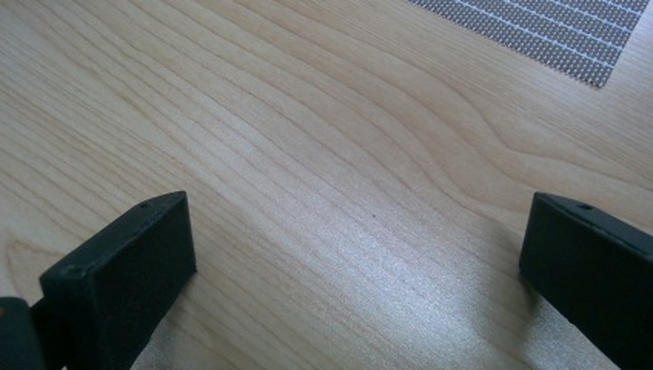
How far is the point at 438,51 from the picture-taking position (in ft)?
0.437

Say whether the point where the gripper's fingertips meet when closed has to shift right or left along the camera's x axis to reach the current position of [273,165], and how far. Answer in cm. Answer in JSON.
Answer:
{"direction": "left", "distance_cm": 2.6}

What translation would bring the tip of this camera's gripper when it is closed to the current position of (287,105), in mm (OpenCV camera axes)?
(-23, -35, 9)

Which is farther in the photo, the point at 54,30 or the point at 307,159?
the point at 54,30

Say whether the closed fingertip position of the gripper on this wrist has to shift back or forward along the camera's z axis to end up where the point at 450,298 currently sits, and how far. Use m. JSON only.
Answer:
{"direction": "back", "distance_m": 0.020}

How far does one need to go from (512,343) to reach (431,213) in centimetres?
4.0

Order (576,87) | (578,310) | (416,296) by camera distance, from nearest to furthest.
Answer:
1. (578,310)
2. (416,296)
3. (576,87)

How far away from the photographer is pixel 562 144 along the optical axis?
0.114 m

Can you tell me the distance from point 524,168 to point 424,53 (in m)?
0.059

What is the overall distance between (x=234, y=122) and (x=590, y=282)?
108 millimetres

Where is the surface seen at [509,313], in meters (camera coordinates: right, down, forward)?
(0.050, 0.035, 0.090)

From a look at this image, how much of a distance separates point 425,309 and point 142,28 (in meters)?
0.153

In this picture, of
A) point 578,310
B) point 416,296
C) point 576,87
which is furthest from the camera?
point 576,87

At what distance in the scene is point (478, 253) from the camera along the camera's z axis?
0.097m

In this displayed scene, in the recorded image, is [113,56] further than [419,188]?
Yes

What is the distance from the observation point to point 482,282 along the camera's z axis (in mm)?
93

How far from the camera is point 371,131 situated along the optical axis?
11.6 centimetres

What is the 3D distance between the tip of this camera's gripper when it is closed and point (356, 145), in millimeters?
20

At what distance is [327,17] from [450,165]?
83 millimetres

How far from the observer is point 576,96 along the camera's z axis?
12.3cm

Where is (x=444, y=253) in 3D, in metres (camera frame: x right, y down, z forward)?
(0.034, 0.020, 0.097)

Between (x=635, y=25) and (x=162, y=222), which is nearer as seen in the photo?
(x=162, y=222)

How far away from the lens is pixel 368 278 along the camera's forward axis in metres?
0.094

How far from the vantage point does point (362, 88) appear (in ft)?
0.410

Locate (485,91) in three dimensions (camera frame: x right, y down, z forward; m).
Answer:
(0.060, -0.035, 0.124)

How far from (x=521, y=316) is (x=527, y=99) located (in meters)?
0.078

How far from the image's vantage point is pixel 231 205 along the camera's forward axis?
104mm
